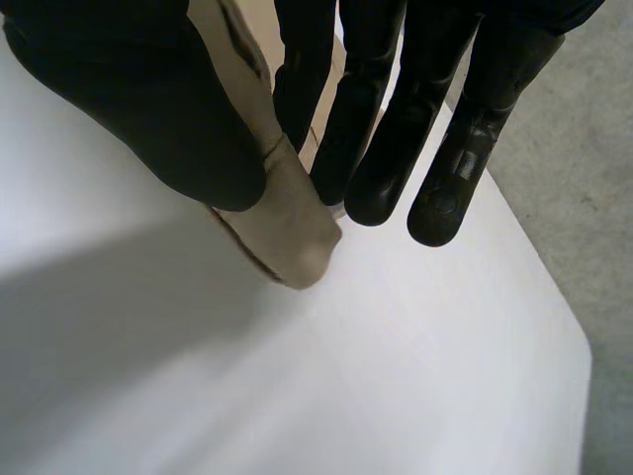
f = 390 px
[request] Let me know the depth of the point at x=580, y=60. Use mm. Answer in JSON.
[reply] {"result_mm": 569}
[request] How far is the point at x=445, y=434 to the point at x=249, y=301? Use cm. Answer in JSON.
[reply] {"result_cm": 20.5}
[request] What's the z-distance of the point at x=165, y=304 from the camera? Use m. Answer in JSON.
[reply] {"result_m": 0.216}
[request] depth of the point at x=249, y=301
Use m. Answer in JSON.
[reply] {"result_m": 0.252}
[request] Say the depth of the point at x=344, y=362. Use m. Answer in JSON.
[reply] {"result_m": 0.280}
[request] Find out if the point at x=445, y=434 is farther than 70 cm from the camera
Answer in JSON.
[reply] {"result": false}
